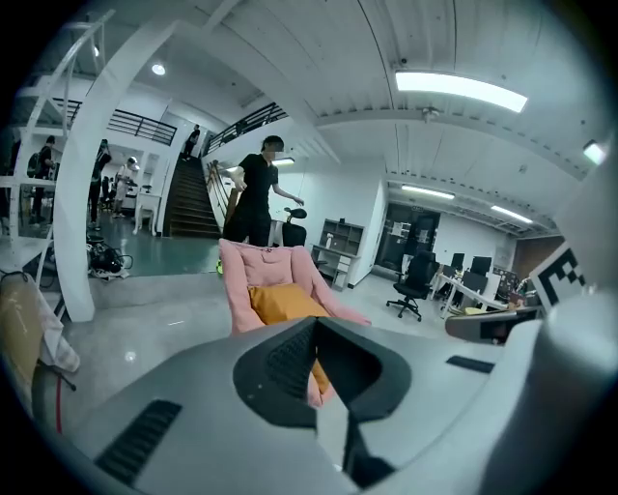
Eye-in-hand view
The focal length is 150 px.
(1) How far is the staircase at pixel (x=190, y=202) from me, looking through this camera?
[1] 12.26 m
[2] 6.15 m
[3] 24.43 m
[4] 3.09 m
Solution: 4
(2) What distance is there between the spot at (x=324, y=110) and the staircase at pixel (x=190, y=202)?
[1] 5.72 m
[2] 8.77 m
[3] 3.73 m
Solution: 3
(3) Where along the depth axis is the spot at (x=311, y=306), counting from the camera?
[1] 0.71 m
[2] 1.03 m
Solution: 1
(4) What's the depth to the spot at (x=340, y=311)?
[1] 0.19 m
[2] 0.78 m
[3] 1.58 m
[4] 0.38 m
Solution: 2
